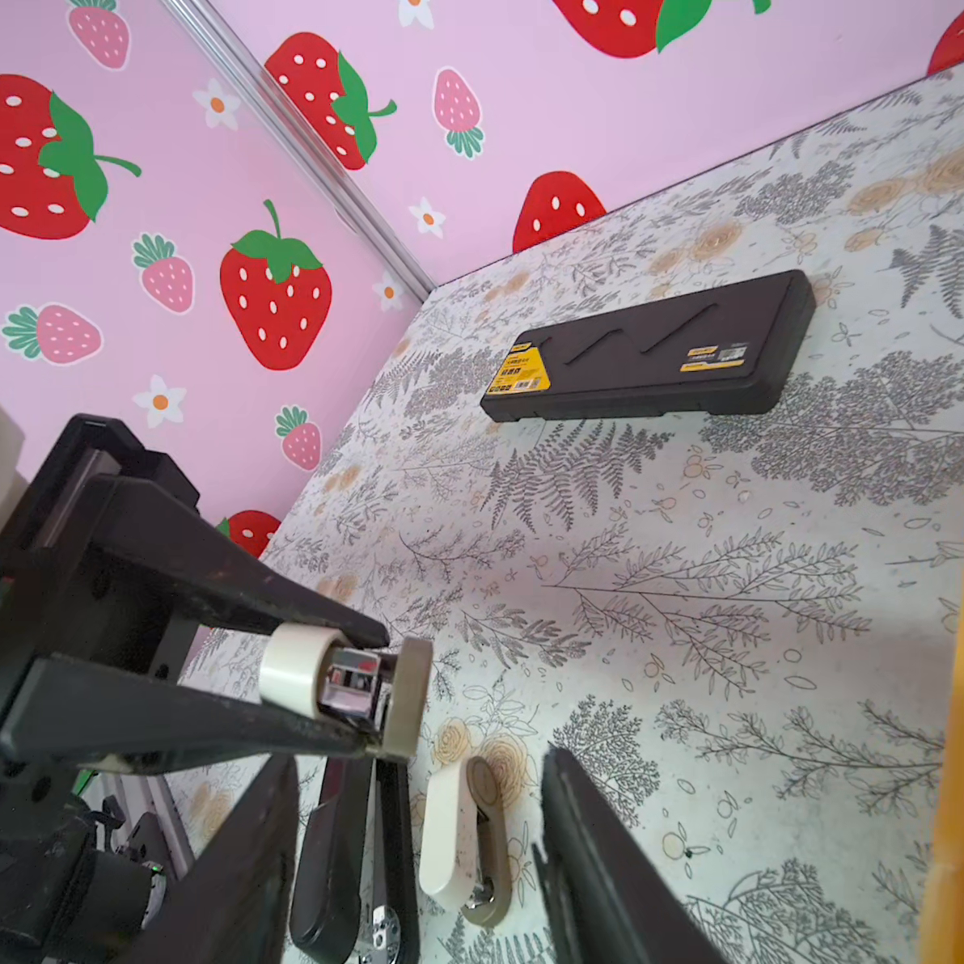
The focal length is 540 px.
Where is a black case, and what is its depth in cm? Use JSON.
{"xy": [696, 352], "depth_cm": 34.7}
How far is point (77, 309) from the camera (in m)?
0.665
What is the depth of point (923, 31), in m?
0.398
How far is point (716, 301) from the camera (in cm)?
36.2
